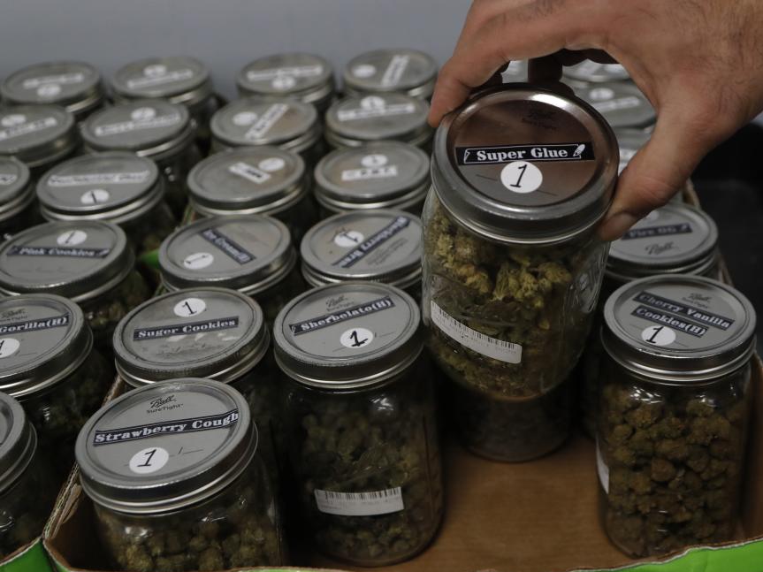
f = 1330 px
I need the length of the jar label @ (475,338). [centimetres] Answer in JSON. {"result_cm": 5.4}
What's the grasp width for the metal jar lid @ (524,165)? [centimetres] Answer in JSON. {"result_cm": 9.4}
Next: overall length of the barcode sticker @ (360,502). [centimetres] Answer in JSON. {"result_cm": 5.1}
In this image, which is closer: the black label strip @ (372,242) or the metal jar lid @ (524,165)? Answer in JSON. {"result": "metal jar lid"}
